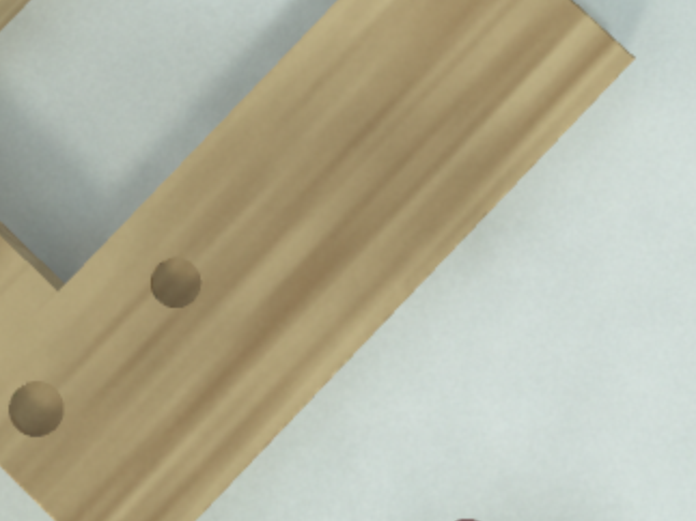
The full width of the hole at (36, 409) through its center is 1 cm.
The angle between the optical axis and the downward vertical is 2 degrees.
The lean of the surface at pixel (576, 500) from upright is 90 degrees.
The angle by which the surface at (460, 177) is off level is 0 degrees.
